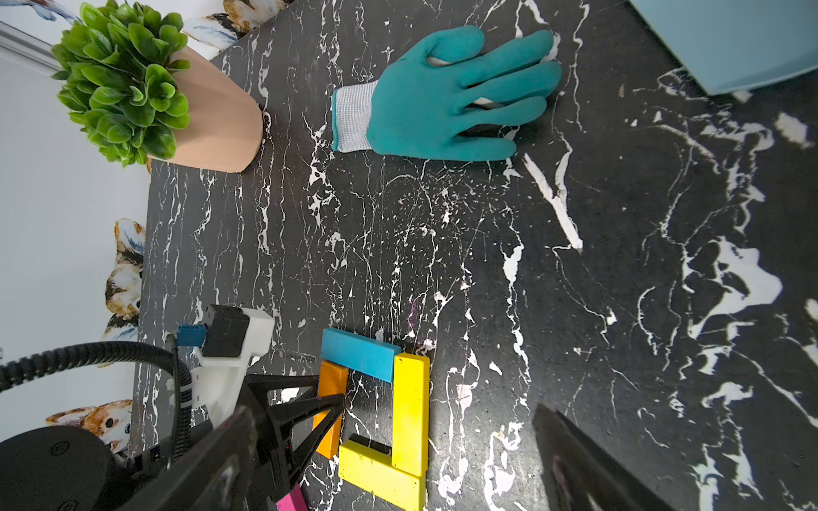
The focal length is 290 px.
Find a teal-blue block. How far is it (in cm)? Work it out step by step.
Position in the image: (356, 352)
Edge pixels: (353, 369), (364, 336)
Size in pixels = √((364 − 353)² + (369 − 336)²) = 35 px
Real size ≈ 3.3 cm
Depth = focal length × real size / size in pixels = 290 × 3.3 / 35 = 27.3 cm
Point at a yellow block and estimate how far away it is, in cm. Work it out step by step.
Position in the image: (410, 380)
Edge pixels: (393, 414), (428, 415)
Size in pixels = √((428 − 393)² + (415 − 414)²) = 35 px
Real size ≈ 3.2 cm
Depth = focal length × real size / size in pixels = 290 × 3.2 / 35 = 26.5 cm
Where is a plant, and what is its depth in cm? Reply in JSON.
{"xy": [120, 94], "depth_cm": 26.3}
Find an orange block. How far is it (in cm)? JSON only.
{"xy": [333, 375], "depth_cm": 29.8}
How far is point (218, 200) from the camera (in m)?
0.470
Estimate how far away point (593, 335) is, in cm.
20.1
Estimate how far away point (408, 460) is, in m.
0.251
